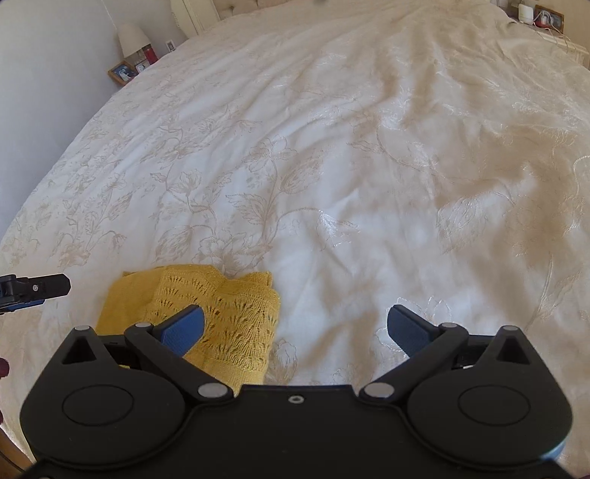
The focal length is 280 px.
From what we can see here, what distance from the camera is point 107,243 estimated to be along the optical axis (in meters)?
0.37

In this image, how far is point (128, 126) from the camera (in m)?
0.63

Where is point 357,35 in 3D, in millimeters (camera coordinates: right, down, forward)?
(181, -596, 653)

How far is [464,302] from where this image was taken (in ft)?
0.69

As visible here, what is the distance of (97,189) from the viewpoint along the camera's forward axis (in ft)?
1.59

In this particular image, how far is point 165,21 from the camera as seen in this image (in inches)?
51.48

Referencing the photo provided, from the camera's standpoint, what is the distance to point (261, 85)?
552 millimetres

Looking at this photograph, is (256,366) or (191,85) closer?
(256,366)

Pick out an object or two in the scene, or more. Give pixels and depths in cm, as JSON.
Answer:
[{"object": "lamp", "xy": [132, 36], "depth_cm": 126.6}]

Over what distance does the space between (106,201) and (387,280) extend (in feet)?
1.61

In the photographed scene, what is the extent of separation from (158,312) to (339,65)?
1.923 feet

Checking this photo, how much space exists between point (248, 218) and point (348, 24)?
0.83m

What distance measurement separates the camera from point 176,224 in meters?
0.35

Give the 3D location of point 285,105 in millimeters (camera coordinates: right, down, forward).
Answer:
(-16, -233, 454)

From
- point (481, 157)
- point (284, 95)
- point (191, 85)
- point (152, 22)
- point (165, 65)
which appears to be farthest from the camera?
point (152, 22)

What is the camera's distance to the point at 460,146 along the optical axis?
0.998 ft

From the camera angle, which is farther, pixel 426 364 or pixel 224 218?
pixel 224 218

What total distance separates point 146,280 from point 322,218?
0.20 m
